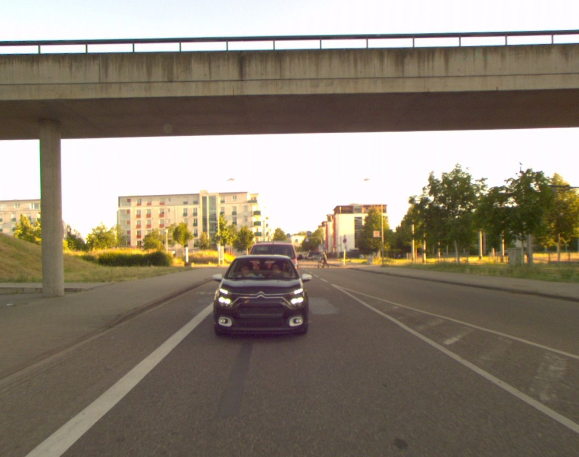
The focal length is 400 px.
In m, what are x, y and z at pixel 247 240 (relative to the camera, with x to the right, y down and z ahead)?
(-6.36, 1.99, 59.21)

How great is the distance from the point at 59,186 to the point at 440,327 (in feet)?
38.6

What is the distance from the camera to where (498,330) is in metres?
8.30

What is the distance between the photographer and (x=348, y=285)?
62.1 feet

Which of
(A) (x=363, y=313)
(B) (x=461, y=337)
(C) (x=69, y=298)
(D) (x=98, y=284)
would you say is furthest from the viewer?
(D) (x=98, y=284)

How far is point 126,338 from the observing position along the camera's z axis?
753 centimetres

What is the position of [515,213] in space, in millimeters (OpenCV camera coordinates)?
(12462, -735, 22837)

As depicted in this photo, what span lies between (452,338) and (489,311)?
14.2ft

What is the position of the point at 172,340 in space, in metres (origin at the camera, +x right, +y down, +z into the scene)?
(-2.23, 2.13, 7.46)

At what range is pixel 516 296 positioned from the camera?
14.9m

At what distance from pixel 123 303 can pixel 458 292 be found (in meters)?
12.5

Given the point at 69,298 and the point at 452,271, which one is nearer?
the point at 69,298

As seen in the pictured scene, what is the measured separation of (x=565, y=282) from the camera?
17.8 meters

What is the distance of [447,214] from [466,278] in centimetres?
945

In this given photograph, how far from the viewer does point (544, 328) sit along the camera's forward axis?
28.0 ft

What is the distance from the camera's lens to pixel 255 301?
21.7ft

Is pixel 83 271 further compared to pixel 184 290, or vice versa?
pixel 83 271

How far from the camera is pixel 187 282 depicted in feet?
62.0

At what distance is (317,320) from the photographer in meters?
9.43

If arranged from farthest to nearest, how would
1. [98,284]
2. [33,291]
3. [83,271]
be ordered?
1. [83,271]
2. [98,284]
3. [33,291]

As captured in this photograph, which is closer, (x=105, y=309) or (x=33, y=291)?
(x=105, y=309)

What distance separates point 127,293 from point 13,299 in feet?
11.5

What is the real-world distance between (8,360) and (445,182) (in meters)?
30.6
